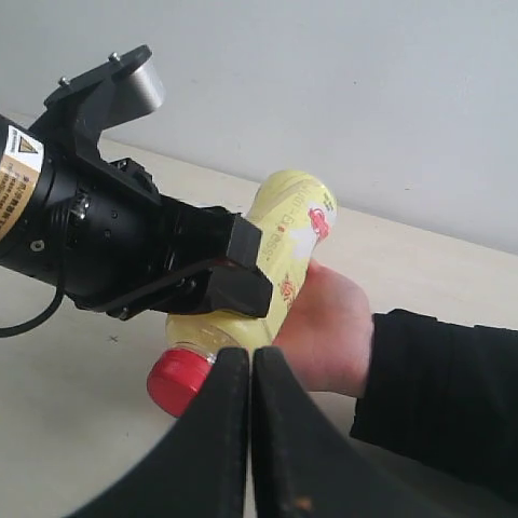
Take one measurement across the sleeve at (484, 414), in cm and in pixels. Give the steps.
True size ≈ 9.1 cm
Edges: (470, 482), (502, 330)
Size in the image = √((502 - 470)² + (482 - 330)²) = 155 px
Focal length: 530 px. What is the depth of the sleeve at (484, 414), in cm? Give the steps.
Depth = focal length × true size / size in the image = 530 × 9.1 / 155 = 31.1 cm
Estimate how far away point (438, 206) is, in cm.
69.2
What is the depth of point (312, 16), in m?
0.65
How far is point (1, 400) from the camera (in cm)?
40.0
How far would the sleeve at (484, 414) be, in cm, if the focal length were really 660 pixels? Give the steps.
Depth = focal length × true size / size in the image = 660 × 9.1 / 155 = 38.7 cm
